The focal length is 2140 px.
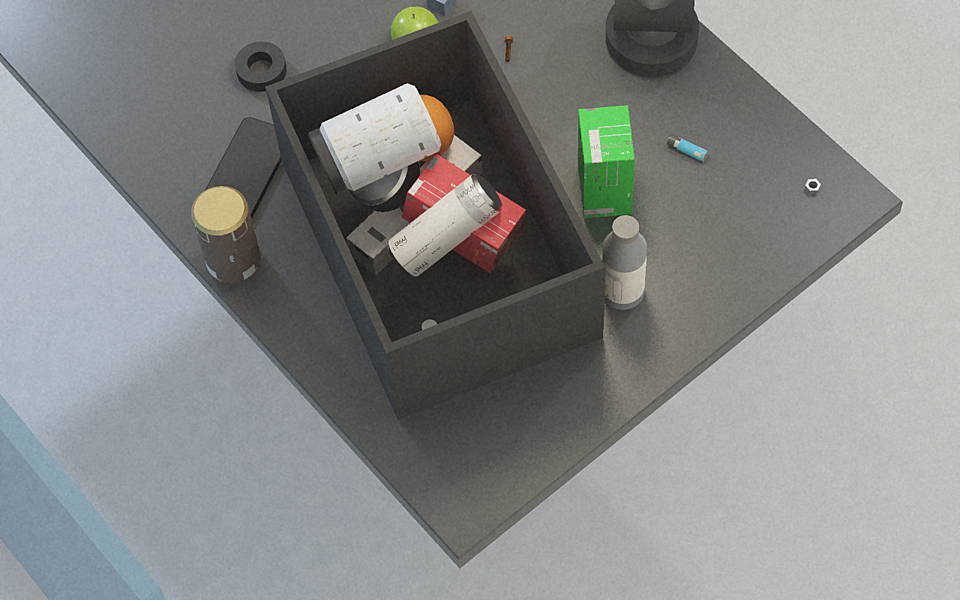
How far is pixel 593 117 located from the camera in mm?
2498

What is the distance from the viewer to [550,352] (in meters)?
2.48

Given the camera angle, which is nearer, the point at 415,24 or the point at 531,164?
the point at 531,164

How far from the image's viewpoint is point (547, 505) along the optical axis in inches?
126.43

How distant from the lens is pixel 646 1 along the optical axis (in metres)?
2.56

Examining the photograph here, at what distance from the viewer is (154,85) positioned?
2695 mm

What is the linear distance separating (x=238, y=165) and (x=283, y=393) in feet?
2.49

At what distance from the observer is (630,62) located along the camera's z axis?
265.5cm

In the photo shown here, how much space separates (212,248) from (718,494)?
105.0 cm

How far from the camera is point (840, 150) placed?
2611mm

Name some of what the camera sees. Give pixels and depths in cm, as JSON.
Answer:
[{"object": "bottle", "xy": [624, 264], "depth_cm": 242.4}, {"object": "box", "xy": [605, 161], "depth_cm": 246.9}]

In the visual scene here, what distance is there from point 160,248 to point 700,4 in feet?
3.29

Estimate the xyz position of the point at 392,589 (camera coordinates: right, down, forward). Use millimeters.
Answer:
(-129, 428, 3157)

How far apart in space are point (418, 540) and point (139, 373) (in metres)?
0.53

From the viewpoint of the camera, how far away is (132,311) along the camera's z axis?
3.40 m

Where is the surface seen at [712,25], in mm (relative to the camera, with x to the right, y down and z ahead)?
(394, -464, 3615)

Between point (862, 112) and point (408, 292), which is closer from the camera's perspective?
point (408, 292)
